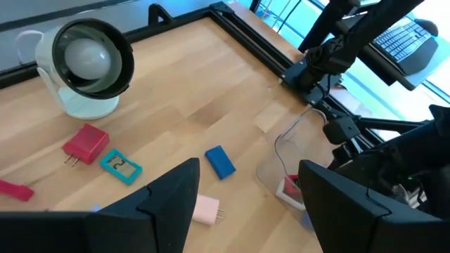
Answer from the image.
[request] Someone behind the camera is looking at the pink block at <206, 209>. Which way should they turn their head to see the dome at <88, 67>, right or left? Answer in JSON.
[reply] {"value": "left"}
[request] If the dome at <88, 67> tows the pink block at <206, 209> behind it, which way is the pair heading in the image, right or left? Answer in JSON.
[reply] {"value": "left"}
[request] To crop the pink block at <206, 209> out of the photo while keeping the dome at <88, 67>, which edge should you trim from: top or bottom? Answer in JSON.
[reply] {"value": "bottom"}
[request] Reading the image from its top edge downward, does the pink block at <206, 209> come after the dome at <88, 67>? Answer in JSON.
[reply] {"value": "yes"}
